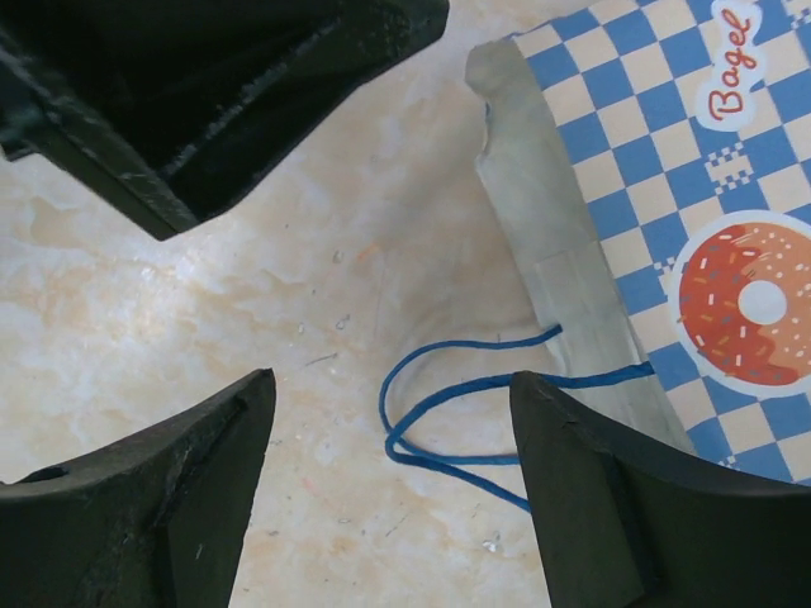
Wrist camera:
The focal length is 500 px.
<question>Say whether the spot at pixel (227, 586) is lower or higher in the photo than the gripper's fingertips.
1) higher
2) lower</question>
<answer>2) lower</answer>
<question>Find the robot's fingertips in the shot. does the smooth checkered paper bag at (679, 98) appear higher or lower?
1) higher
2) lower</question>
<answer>1) higher</answer>
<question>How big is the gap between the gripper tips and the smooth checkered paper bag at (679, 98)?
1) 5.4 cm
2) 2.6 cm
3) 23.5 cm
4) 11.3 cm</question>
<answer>4) 11.3 cm</answer>
